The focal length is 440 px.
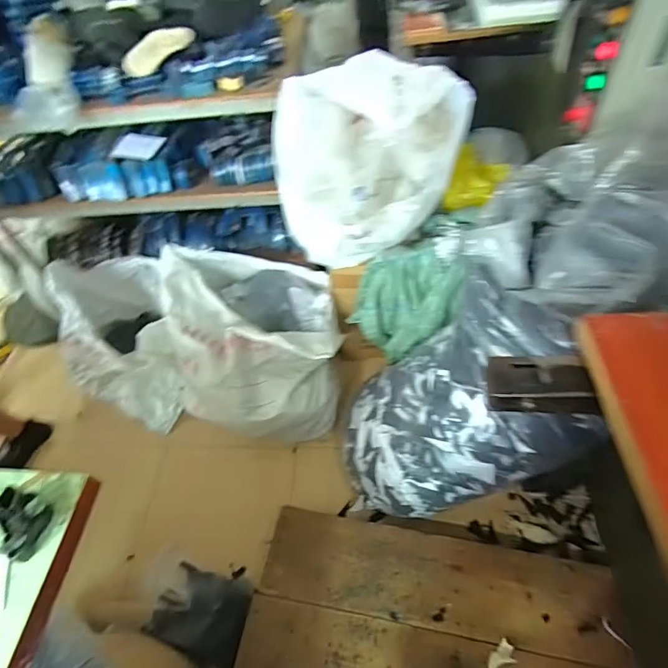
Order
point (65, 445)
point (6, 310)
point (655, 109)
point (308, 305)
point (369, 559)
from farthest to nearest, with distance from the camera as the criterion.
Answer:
point (6, 310), point (65, 445), point (308, 305), point (369, 559), point (655, 109)

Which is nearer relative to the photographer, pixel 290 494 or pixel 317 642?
pixel 317 642

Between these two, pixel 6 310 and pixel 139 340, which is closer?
pixel 139 340

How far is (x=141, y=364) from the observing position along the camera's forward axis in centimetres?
156.4

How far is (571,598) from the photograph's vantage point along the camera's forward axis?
113.0 centimetres

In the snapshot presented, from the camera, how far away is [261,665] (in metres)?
1.11

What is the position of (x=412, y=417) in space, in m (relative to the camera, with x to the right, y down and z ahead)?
(0.219, 0.231, 1.216)

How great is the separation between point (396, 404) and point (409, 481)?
0.22m

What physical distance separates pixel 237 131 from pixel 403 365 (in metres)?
0.94

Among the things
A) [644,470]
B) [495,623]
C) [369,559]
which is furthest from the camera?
[369,559]

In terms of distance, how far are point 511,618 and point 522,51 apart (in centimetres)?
154.9

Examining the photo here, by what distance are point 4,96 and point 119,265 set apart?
0.58 m

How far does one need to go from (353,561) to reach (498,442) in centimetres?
56.3

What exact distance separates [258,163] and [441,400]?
0.89 meters

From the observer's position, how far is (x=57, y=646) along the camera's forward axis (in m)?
0.75

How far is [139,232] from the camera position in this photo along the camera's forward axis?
163.5 centimetres

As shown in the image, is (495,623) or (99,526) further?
(99,526)

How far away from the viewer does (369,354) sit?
1.78 metres

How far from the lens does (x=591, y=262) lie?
0.69 meters

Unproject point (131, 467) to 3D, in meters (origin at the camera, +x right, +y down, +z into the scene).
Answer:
(-0.746, 0.489, 1.608)

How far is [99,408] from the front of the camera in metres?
1.79

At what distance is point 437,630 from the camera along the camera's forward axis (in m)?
1.12

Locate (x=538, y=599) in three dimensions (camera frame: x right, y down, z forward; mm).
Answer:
(532, 691, 1139)
